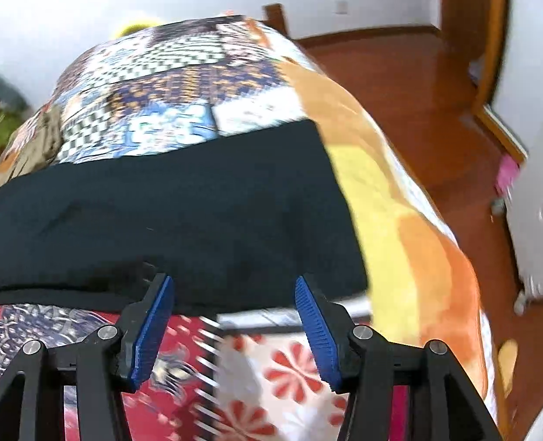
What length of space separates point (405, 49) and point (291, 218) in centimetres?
179.7

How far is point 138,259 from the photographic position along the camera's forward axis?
0.166 meters

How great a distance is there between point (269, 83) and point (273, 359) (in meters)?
0.299

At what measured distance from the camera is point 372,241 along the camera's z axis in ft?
0.631

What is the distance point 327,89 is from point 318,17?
1.495 meters

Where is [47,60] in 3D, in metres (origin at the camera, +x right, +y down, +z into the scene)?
(-1.283, -0.965, 0.955)

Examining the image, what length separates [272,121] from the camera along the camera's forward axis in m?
0.273

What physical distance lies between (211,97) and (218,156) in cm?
13.1

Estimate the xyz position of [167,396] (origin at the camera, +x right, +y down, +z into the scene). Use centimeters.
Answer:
(-5.5, 10.0, 11.9)

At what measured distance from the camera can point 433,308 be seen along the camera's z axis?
0.169m

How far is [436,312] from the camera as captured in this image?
0.168m

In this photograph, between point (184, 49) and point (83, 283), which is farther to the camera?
point (184, 49)

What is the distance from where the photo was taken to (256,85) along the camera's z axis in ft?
1.007

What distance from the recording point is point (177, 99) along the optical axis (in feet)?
1.107

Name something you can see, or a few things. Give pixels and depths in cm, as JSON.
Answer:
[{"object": "dark pants", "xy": [162, 210], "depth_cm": 20.0}, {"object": "wooden floor", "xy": [415, 101], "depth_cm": 105.1}, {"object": "khaki pants", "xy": [36, 144], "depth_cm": 32.1}]

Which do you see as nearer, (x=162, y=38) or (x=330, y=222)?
(x=330, y=222)

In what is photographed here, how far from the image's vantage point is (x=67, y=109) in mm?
357

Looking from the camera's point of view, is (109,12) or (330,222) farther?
(109,12)
